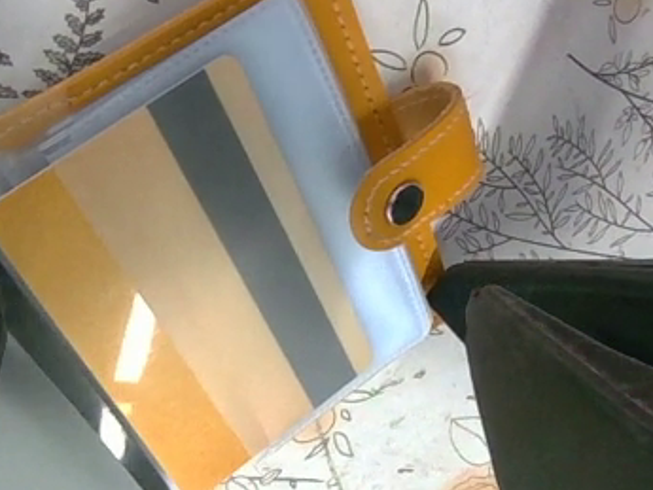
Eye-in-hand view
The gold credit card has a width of two inches.
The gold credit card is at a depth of six inches.
